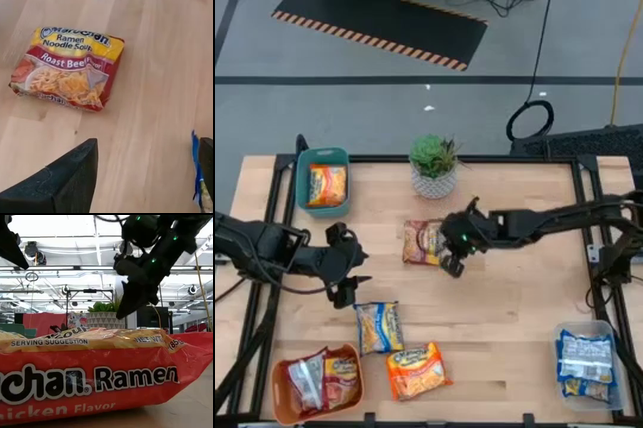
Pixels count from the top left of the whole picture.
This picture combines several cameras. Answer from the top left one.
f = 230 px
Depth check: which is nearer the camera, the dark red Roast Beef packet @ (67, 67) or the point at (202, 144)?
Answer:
the point at (202, 144)
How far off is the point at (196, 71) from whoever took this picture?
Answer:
30.0cm
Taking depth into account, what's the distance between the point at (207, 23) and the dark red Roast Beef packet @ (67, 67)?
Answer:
21.0cm
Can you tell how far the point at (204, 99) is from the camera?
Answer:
28.5cm
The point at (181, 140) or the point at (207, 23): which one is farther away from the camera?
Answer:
the point at (207, 23)
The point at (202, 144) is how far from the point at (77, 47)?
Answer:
22.9cm
